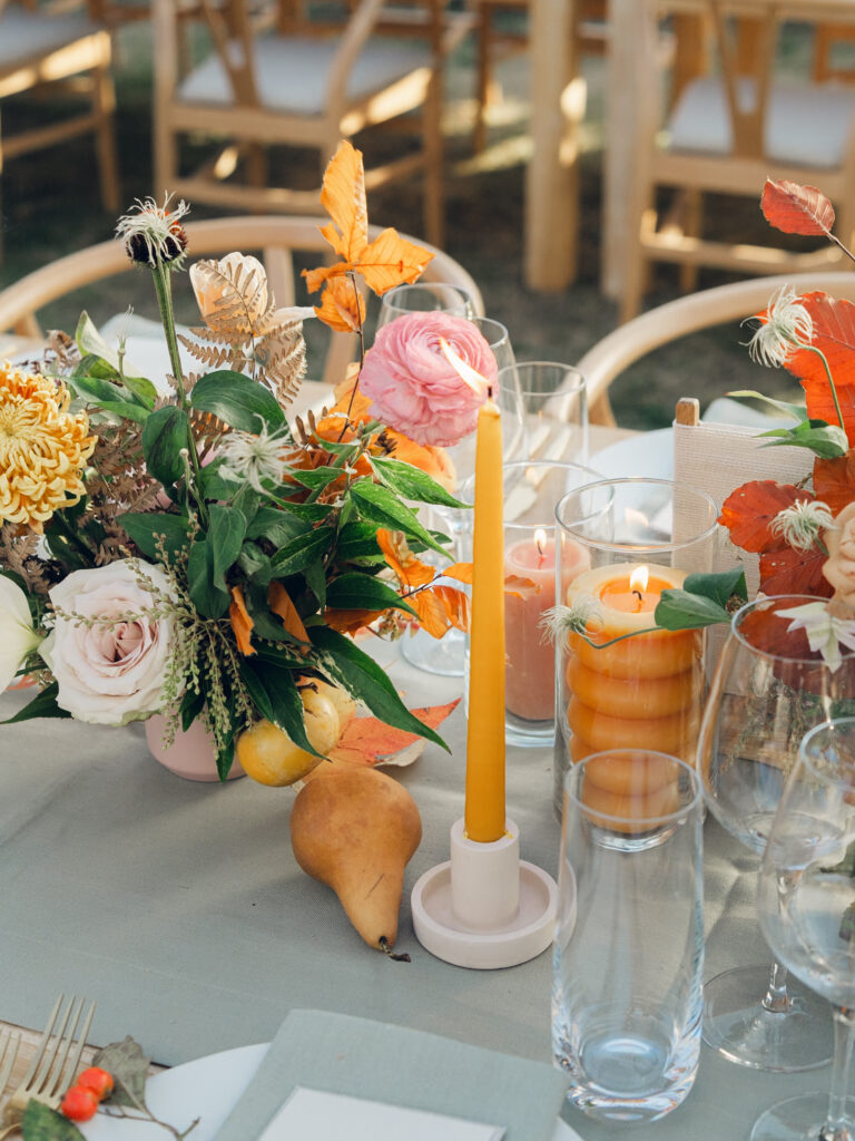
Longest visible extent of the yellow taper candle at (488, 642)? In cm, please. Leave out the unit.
19.4

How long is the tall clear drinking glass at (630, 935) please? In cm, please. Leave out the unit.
15.0

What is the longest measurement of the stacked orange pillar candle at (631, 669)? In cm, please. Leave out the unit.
10.5

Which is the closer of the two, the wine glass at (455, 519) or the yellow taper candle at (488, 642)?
yellow taper candle

